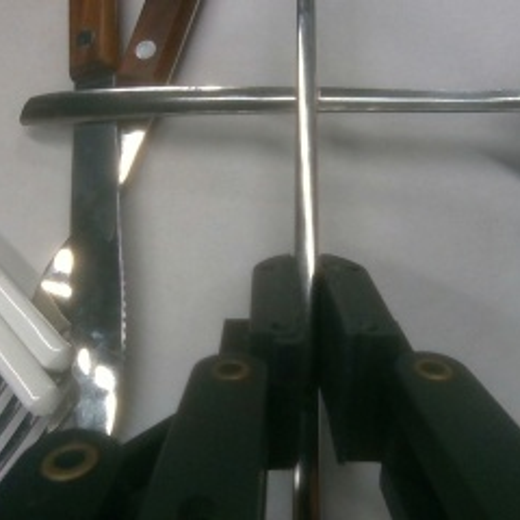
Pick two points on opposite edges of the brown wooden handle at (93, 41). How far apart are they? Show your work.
True size ≈ 1.3 cm
Edges: (70, 41), (118, 41)
Apparent size = 118 - 70 = 48 px
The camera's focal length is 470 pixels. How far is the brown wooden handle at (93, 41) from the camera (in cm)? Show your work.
Distance = focal length * true size / apparent size = 470 * 1.3 / 48 = 12.7 cm
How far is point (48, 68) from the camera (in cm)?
14.2
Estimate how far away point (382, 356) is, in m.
0.069
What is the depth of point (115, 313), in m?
0.111
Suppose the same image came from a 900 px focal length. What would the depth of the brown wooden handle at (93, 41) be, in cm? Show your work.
Distance = focal length * true size / apparent size = 900 * 1.3 / 48 = 24.4 cm
